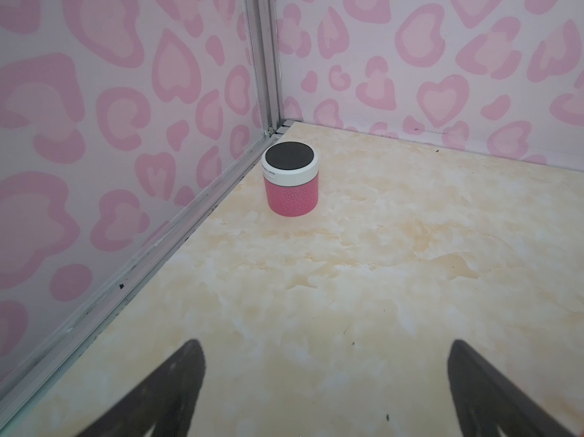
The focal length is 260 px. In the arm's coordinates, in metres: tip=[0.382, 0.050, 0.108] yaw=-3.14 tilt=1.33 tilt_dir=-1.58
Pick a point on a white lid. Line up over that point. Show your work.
White lid: pixel (293, 168)
Where the gripper would land: (315, 427)
Offset right in the image ≈ -0.026 m
Offset up in the image ≈ 0.182 m
Image right, in the arm's axes = (cos(yaw), sin(yaw)) = (cos(-3.14), sin(-3.14)) = (-1.000, -0.002)
Image up, in the arm's axes = (-sin(yaw), cos(yaw)) = (0.002, -1.000)
Move = offset right × image right + offset up × image up = -0.026 × (-1.000, -0.002) + 0.182 × (0.002, -1.000) = (0.026, -0.182) m
New position = tip + move = (0.382, 0.050) + (0.026, -0.182) = (0.408, -0.132) m
Length of the move = √(0.026² + (-0.182)²) = 0.184 m
Lined up before moving (within 0.02 m)? 0.184 ≥ 0.02, so no
